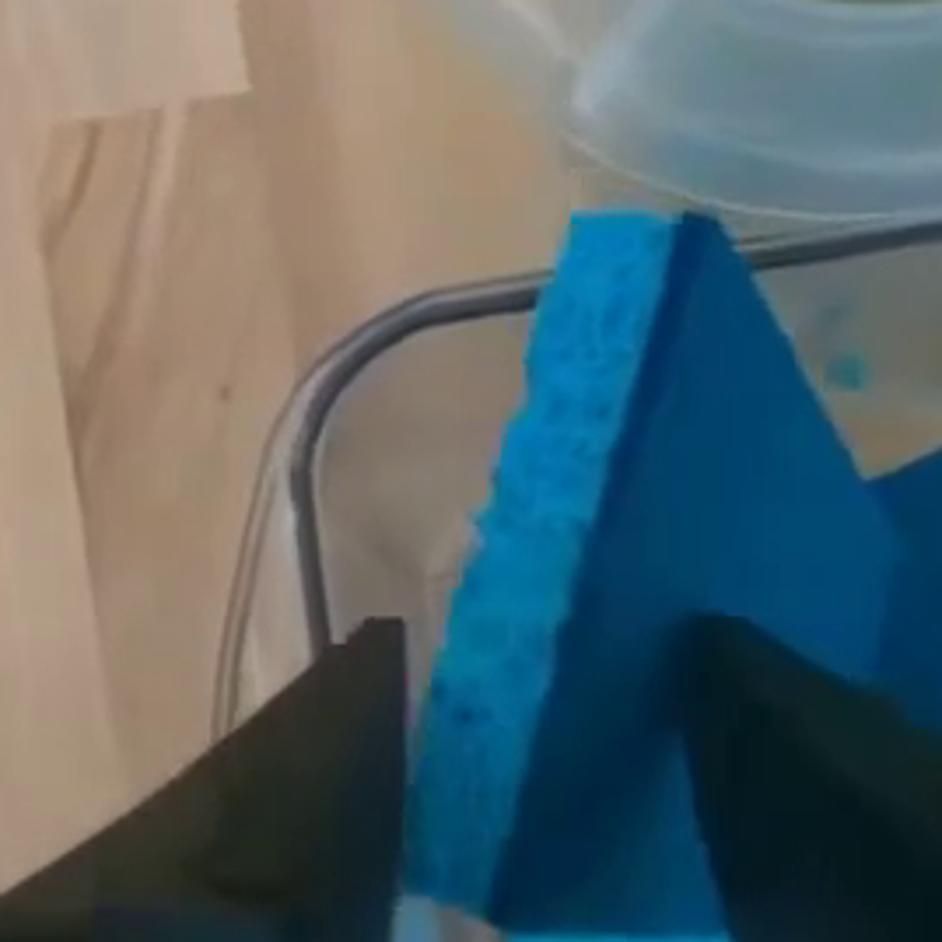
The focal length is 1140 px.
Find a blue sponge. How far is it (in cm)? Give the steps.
Pixel: (681, 499)
Opposite edges: (576, 928), (760, 300)
Apparent size = √((760 − 576)² + (928 − 300)²) = 654 px
Real size ≈ 6.3 cm
Depth = focal length × real size ÷ apparent size = 1140 × 6.3 ÷ 654 = 11.0 cm
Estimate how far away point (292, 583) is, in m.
0.216
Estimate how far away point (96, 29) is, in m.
0.234
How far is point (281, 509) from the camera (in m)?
0.218
